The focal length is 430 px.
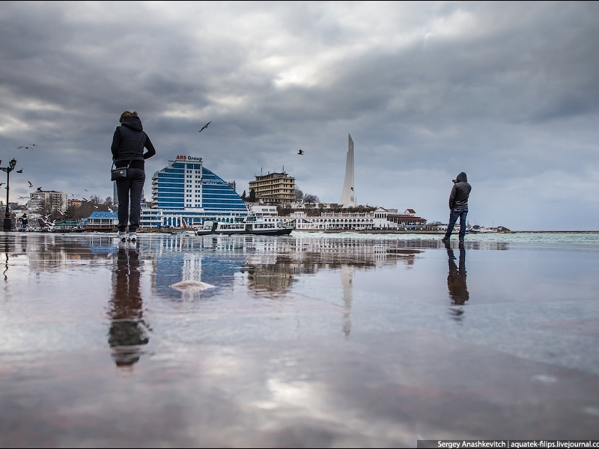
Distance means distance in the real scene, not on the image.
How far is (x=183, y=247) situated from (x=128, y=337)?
23.8 feet

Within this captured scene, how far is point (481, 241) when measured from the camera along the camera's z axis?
59.0ft

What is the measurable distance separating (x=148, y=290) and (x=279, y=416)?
1.77m

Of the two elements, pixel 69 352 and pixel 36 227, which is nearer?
pixel 69 352

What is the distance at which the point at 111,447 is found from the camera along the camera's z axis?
856 millimetres

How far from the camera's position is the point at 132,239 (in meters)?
7.73

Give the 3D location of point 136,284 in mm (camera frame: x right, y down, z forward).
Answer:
(-1054, 391, 2760)

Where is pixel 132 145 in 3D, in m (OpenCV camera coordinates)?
(-2.56, -1.21, 6.55)

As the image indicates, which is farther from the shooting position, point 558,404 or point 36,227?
point 36,227

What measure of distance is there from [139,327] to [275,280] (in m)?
1.64

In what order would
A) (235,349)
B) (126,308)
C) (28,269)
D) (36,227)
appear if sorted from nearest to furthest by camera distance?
(235,349), (126,308), (28,269), (36,227)

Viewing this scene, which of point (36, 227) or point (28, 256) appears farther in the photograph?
point (36, 227)

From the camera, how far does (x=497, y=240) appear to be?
20.1 metres

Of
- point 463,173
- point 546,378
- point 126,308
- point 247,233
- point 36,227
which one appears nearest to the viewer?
point 546,378

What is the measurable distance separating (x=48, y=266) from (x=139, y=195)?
304 cm

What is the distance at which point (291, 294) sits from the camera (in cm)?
254

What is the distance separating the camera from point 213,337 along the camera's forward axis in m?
1.55

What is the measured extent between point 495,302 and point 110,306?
2.00m

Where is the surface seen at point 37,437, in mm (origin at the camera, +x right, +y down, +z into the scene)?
(-536, 437, 873)

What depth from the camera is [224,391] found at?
1.09 metres

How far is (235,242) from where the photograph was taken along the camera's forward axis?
530 inches

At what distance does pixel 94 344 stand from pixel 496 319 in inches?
64.8

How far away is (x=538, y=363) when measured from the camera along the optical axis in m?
1.30
